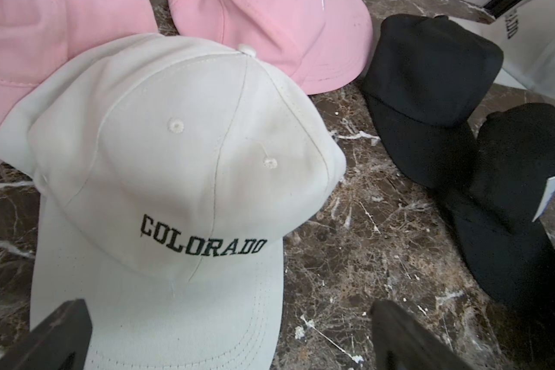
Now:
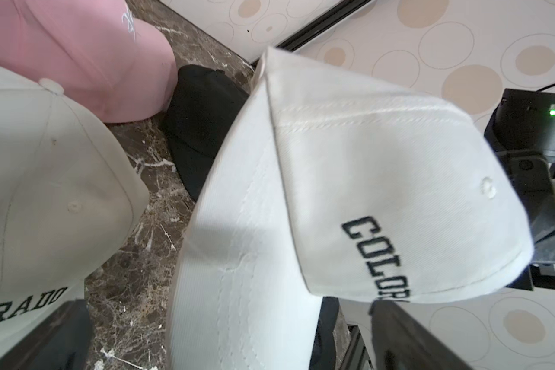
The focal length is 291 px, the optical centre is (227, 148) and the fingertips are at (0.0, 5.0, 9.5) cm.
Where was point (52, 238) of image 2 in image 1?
[251, 189]
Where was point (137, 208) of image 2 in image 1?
[332, 170]
